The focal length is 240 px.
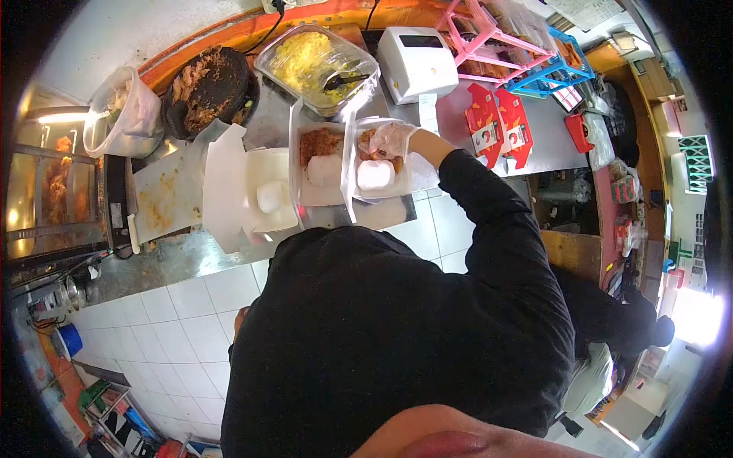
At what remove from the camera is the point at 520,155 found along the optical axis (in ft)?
1.989

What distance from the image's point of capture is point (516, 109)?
1.845 feet

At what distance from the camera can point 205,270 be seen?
21.22 inches

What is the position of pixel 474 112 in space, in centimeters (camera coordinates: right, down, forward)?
(36.0, -39.8, 62.9)

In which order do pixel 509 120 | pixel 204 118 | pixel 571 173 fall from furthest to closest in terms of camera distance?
pixel 571 173 → pixel 509 120 → pixel 204 118

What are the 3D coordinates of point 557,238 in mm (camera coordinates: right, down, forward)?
(1277, 23, 1158)

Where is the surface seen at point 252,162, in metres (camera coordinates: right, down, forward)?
(-0.262, -0.169, 0.494)

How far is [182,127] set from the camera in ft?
1.449

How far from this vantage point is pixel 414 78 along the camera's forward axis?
0.506 m

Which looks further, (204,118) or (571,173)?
(571,173)

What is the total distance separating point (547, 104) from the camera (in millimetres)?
739

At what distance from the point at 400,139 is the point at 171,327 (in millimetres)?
2081

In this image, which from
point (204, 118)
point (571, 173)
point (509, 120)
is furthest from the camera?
point (571, 173)

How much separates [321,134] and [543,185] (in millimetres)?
1642

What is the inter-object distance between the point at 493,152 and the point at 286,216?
1.957 feet

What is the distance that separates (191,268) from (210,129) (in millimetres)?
385

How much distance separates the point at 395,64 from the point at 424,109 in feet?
0.542

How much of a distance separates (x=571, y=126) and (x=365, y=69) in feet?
3.723

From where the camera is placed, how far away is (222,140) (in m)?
0.386

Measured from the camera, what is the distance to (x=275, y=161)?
0.509 metres

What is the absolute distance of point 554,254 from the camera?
1167mm
